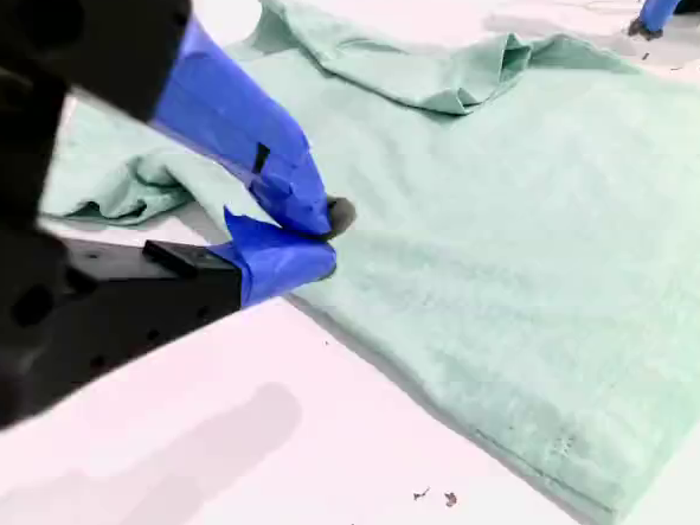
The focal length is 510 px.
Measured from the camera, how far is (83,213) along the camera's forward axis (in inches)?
9.09

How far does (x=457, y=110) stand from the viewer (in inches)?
11.16

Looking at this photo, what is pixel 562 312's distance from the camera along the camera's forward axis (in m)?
0.182

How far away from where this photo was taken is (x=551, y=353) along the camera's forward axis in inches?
6.73

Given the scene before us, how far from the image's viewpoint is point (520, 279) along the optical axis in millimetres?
194

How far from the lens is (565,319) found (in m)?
0.180

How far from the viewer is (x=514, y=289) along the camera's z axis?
0.627 ft
